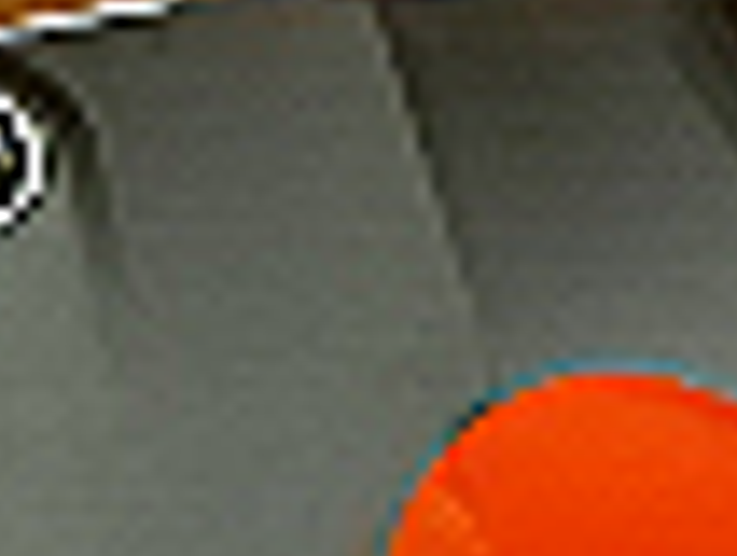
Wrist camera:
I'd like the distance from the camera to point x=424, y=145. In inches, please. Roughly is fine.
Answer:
20
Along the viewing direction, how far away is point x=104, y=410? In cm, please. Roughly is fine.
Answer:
43
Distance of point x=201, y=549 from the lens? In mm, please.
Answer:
424
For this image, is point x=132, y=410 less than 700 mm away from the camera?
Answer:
Yes
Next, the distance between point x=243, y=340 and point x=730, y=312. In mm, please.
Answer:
211
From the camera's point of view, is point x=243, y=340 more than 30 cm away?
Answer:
Yes
